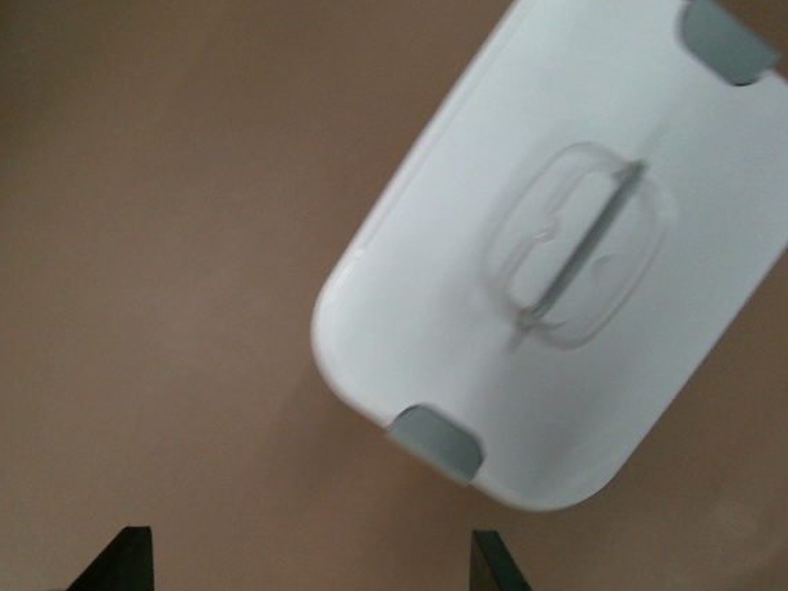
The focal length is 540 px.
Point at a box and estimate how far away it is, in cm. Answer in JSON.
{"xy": [455, 276], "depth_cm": 34.7}
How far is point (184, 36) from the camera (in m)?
0.458
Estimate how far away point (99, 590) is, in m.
0.118
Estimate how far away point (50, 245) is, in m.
0.476
